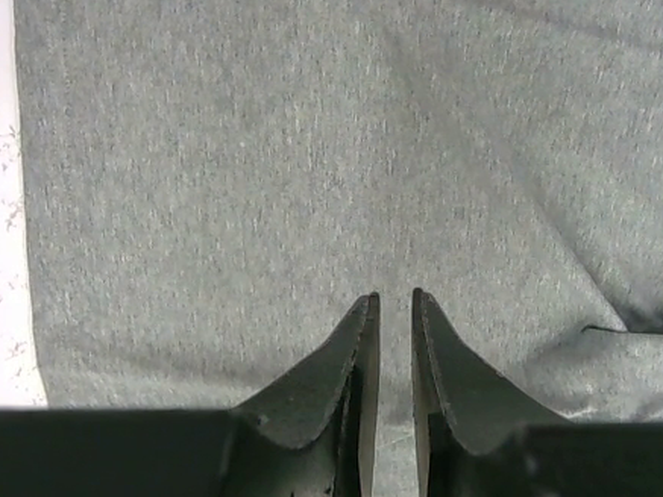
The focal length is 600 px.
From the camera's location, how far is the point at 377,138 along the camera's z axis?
291 mm

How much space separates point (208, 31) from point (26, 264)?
149 millimetres

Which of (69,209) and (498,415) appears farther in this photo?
(69,209)

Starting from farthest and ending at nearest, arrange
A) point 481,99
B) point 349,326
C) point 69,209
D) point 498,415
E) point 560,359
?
1. point 560,359
2. point 69,209
3. point 481,99
4. point 349,326
5. point 498,415

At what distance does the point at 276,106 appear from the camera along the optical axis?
0.285 m

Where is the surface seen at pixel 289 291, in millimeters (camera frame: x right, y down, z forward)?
(-22, 23, 320)

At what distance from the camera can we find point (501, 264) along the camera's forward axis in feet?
1.028

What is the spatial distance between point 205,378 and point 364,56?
7.56 inches

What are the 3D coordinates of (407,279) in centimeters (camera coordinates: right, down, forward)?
(4.1, 1.7, 31.7)

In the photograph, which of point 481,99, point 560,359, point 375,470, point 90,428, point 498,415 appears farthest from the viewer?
point 375,470

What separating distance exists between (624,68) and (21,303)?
1.071ft

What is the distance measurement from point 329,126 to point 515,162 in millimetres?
95

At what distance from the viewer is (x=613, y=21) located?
26.9 cm

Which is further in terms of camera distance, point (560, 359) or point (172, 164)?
point (560, 359)

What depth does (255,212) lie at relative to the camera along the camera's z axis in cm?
30.4

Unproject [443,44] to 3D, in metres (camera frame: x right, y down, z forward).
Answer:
(0.053, -0.097, 0.274)

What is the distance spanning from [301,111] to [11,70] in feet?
0.427

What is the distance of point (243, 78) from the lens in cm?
28.1

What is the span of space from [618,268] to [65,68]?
0.295 m

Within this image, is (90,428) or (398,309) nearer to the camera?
(90,428)

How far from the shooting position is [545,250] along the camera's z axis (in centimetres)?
31.1

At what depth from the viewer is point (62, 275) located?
0.317 meters

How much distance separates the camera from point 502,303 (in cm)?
32.2
